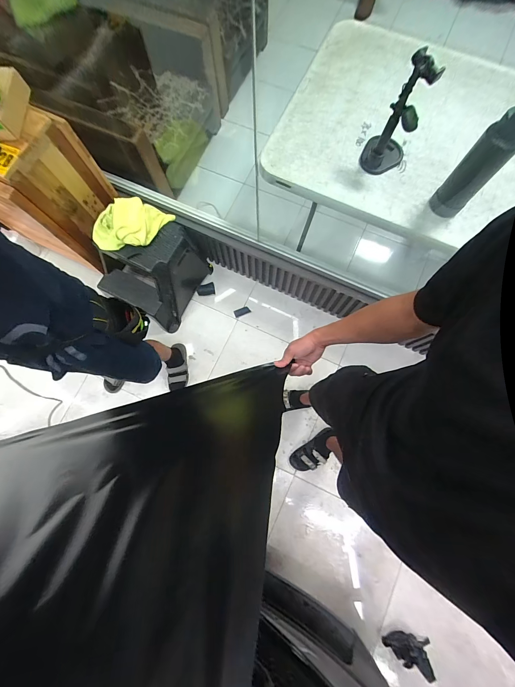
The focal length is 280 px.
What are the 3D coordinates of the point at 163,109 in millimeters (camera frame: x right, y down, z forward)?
(-471, -1171, 1409)

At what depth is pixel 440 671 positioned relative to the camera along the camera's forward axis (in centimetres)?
117.2

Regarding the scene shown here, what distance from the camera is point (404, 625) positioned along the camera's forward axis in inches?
47.71

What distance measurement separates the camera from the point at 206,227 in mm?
1317

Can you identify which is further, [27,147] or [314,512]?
[314,512]

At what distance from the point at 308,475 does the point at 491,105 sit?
1566 millimetres

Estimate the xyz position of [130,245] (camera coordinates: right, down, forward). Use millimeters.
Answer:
(-529, -406, 1168)

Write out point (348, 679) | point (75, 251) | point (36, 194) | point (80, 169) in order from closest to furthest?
point (348, 679) < point (36, 194) < point (80, 169) < point (75, 251)

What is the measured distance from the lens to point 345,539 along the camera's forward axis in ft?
4.307

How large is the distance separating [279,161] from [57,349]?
0.836 m

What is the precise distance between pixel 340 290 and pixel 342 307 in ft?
0.467

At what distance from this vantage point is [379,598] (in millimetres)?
1250

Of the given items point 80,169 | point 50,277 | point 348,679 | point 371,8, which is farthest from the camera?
point 371,8

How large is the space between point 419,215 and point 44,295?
3.299 ft

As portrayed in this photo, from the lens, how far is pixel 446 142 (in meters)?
0.902

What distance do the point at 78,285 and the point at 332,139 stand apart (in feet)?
2.895

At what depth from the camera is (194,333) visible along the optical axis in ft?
4.929

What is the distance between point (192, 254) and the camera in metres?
1.411

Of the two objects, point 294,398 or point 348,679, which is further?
point 294,398

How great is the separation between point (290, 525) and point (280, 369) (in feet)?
3.302

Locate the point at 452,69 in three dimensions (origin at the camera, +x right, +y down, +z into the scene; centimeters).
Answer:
(64.9, -91.1, 93.6)

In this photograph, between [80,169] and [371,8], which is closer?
[80,169]

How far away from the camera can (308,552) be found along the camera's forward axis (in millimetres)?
1290
